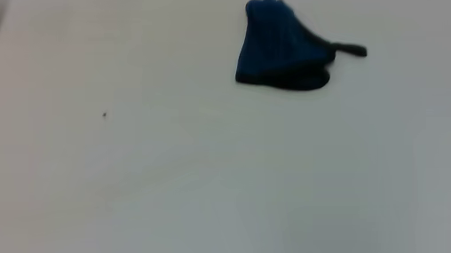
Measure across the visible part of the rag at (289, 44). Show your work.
True size: about 14.0 cm
Endpoints: (245, 38), (364, 55)
Apparent size = sqrt((364 - 245)^2 + (55 - 38)^2) = 120 px
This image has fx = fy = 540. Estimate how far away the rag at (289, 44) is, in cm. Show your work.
Depth = focal length * true size / apparent size = 540 * 14.0 / 120 = 63.0 cm
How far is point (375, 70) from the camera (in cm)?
61.6
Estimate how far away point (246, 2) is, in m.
0.670
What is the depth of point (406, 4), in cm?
66.5
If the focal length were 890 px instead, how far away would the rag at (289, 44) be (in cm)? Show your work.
Depth = focal length * true size / apparent size = 890 * 14.0 / 120 = 103.8 cm
